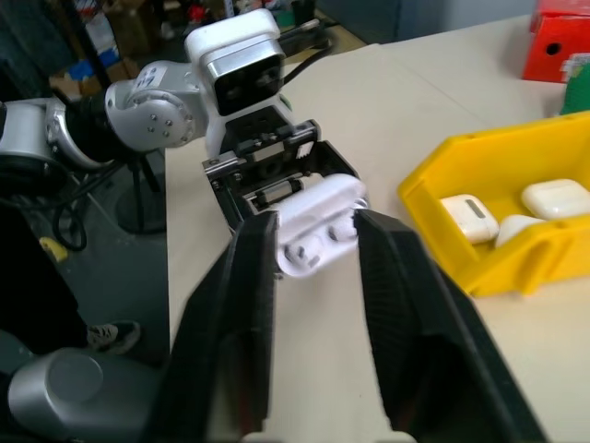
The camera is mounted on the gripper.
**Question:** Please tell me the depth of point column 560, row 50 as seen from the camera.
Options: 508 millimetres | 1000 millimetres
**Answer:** 508 millimetres

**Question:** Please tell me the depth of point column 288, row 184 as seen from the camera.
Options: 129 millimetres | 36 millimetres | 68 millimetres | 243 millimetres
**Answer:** 243 millimetres

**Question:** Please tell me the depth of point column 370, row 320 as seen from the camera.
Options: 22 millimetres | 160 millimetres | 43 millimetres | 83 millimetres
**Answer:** 83 millimetres

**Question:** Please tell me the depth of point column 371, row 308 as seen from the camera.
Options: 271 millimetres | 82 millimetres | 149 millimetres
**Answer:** 82 millimetres

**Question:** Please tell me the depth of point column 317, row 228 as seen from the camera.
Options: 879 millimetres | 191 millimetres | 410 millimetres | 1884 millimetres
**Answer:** 191 millimetres

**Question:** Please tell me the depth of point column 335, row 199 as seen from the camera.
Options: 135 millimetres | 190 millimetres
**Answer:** 190 millimetres

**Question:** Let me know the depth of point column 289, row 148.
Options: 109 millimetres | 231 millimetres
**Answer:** 231 millimetres

